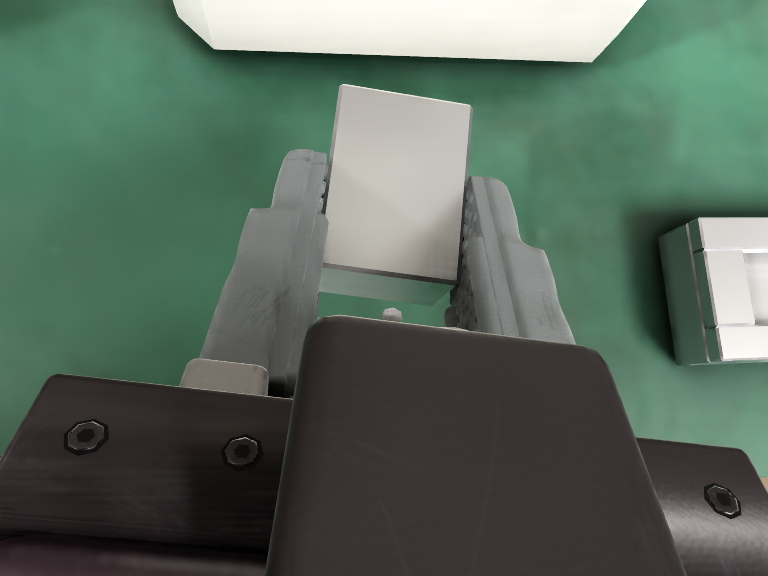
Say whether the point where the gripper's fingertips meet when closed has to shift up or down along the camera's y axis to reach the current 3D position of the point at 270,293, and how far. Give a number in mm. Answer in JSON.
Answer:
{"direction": "down", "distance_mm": 23}

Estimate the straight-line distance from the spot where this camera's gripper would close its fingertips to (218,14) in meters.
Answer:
0.125

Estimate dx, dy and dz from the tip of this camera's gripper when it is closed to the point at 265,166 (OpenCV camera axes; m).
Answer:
(-0.054, -0.031, 0.095)

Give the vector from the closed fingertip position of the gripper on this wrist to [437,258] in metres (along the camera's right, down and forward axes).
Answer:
(0.011, 0.015, -0.015)

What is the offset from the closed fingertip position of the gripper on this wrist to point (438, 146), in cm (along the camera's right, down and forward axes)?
(1.2, -1.5, -0.8)

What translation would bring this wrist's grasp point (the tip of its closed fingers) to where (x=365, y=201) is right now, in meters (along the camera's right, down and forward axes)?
(-0.006, 0.000, -0.014)

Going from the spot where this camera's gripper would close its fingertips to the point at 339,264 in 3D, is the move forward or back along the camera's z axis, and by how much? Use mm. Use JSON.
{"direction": "back", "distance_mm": 18}

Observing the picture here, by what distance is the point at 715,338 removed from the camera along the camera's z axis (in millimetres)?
231

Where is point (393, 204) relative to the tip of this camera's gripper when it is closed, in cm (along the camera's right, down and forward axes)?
(0.1, 0.1, -1.3)

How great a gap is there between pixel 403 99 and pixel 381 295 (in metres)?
0.053

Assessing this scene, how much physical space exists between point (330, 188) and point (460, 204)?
1.30 inches

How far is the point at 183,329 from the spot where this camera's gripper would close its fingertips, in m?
0.119

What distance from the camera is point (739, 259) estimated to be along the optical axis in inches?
9.36

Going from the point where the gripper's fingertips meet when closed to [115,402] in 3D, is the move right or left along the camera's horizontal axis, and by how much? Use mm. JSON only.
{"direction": "left", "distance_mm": 35}

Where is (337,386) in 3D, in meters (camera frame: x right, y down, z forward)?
(-0.004, 0.009, 0.050)

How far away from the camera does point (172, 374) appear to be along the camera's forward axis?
22.9 cm

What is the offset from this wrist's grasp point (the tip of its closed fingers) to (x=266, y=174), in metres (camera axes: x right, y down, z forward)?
(-0.053, -0.028, 0.094)

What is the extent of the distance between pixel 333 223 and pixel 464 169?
0.122 ft

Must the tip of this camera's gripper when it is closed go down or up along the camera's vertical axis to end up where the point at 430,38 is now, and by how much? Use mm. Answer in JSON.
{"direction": "up", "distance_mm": 84}

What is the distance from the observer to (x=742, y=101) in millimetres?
290
